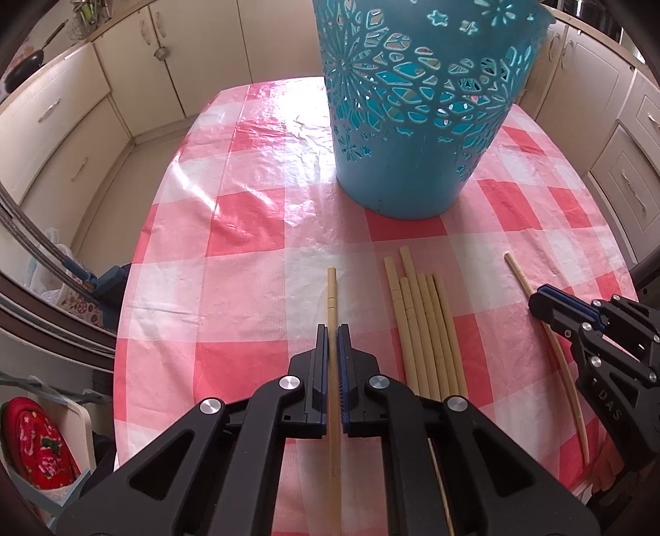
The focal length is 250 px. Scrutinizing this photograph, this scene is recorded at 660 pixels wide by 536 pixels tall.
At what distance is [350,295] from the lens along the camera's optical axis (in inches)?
5.57

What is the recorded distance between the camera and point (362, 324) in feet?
0.437

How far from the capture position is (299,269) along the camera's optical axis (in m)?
0.149

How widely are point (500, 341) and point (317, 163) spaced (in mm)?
186

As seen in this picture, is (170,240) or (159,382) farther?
(170,240)

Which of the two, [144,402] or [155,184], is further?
[155,184]

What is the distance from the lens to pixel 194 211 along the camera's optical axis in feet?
0.563

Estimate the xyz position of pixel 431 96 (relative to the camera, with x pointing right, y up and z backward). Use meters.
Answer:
(0.042, 0.070, -0.080)

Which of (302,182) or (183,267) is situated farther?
(302,182)

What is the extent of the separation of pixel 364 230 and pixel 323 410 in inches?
4.69

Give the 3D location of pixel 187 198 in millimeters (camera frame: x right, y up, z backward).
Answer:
(-114, 56, -178)

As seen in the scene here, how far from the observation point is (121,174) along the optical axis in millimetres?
888

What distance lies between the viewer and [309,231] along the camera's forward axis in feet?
0.533

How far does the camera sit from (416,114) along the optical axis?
0.092 m

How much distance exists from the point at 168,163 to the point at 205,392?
3.683ft

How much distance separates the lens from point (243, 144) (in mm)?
210

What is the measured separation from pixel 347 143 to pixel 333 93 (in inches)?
1.24
